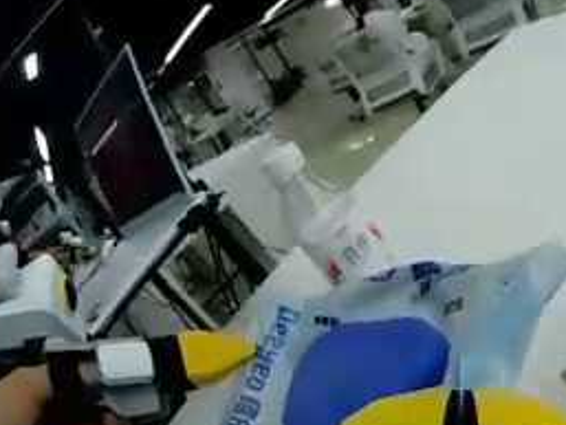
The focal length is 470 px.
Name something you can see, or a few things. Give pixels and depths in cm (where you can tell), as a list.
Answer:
- bottle (324,232): 35.0 cm
- pack (368,357)

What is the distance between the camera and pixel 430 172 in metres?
0.608

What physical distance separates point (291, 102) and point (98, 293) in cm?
476.9

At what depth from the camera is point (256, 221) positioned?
2.098m

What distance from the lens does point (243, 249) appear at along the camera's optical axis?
88.3 centimetres

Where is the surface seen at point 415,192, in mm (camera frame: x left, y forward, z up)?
(-173, 590, 26)

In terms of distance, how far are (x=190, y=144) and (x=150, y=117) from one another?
5.029 meters

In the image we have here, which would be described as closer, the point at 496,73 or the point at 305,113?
the point at 496,73

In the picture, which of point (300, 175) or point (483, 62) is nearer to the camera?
point (300, 175)

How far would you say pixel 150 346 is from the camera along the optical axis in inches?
10.04

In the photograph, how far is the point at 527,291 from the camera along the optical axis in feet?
0.434

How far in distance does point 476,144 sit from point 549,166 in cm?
17.0

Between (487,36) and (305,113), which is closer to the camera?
(487,36)

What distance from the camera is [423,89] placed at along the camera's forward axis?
2.692 meters

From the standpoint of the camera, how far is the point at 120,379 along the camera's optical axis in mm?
241

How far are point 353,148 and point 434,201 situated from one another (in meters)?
3.566

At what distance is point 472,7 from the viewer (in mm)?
2639

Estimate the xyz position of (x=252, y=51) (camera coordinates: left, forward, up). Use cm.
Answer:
(43.7, 516.8, 180.7)
